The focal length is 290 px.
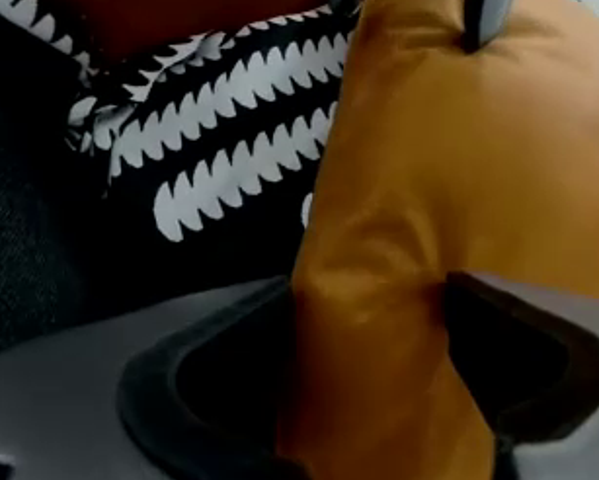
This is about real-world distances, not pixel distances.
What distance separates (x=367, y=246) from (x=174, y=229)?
0.172 m

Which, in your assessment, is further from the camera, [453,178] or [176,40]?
[176,40]

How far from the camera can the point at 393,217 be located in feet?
0.337

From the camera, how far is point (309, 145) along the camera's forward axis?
223mm

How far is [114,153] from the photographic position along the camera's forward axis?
0.736ft

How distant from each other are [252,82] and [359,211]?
0.165m

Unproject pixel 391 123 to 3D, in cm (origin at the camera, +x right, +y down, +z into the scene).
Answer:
(3.6, -4.6, 10.8)

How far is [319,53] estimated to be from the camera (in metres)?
0.228

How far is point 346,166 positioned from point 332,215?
22 millimetres

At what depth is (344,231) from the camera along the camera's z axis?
111 millimetres

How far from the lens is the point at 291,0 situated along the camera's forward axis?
0.214m

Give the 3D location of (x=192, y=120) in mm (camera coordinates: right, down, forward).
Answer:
(-91, -92, 227)

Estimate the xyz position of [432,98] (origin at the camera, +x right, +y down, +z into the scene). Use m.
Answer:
(0.056, -0.058, 0.106)

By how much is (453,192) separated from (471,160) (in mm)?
16

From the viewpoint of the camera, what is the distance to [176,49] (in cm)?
21.5

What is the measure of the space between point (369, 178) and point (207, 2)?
213 millimetres

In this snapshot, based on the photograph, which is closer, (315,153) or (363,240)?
(363,240)

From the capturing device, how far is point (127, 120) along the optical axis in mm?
227

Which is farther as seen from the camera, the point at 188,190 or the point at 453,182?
the point at 188,190

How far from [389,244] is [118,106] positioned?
0.238 meters

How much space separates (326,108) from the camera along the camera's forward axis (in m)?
0.229
